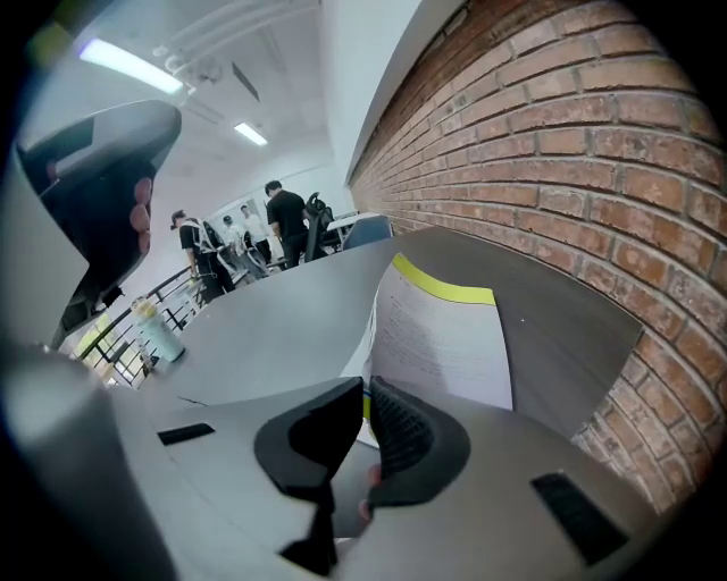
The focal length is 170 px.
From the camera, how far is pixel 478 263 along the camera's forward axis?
0.383m

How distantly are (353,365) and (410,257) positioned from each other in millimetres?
396

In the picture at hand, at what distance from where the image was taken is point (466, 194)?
1.662ft

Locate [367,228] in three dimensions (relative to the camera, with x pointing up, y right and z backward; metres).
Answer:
(0.467, 0.008, -1.200)

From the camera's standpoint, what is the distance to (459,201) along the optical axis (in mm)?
557

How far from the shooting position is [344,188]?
425.6 centimetres

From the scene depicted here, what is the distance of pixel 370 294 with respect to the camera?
1.272 feet

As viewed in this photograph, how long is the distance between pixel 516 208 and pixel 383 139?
3.766ft

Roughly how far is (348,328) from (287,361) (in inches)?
4.72

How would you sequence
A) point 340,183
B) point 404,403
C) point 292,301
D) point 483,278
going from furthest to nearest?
point 340,183, point 292,301, point 483,278, point 404,403

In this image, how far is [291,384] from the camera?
226 mm

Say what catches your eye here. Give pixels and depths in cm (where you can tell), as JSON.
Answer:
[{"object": "brick wall", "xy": [546, 135]}, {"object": "book", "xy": [443, 340]}, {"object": "grey table", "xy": [250, 330], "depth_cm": 38.4}]

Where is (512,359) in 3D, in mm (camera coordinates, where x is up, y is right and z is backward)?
(-82, 182, -168)

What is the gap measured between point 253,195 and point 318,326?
543.9cm

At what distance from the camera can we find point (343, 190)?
4262 mm

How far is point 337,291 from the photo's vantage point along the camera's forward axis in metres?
0.443

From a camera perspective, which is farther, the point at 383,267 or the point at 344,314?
the point at 383,267

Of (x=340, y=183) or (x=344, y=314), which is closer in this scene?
(x=344, y=314)
